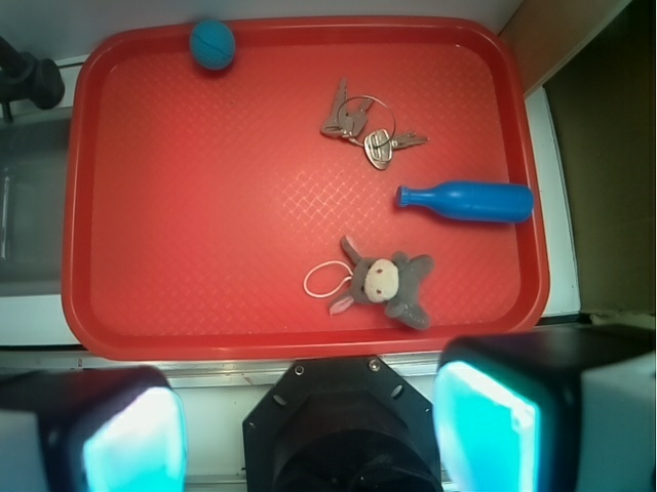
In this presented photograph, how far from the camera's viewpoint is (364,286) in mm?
267

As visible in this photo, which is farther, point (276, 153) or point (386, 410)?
point (276, 153)

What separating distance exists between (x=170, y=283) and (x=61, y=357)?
129mm

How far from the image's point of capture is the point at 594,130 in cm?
27.9

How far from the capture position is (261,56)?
0.317m

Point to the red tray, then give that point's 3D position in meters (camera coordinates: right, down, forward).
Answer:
[308, 338], at (-0.003, 0.073, 0.282)

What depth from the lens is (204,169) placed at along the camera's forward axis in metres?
0.306

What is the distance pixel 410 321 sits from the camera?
0.884 ft

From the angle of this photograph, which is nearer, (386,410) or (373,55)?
(386,410)

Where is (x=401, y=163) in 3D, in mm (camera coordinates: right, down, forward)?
(82, -80, 309)

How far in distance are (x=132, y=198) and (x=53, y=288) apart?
0.115 meters

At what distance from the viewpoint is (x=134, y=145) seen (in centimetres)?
30.7

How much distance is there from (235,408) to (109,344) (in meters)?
0.119

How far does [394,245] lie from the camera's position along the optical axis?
0.301 meters

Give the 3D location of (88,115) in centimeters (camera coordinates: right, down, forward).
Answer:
(-20.8, -12.7, 30.1)

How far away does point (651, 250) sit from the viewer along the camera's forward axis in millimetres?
234

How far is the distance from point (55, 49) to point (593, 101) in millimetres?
519
